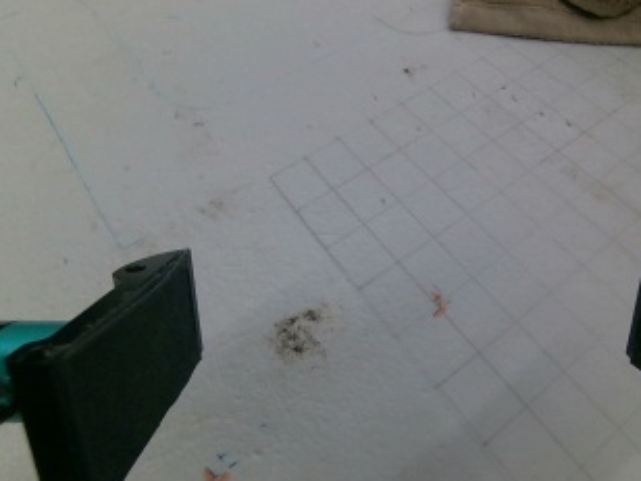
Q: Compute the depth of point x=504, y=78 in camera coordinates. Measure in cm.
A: Point x=504, y=78 sits about 23.5 cm away.
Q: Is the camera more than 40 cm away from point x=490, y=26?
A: No.
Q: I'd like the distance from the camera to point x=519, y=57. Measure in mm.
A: That's 242 mm.
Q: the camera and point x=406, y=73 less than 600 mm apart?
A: Yes.
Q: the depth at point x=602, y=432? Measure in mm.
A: The depth is 141 mm.
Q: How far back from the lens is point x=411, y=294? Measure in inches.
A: Roughly 6.9 in from the viewpoint.
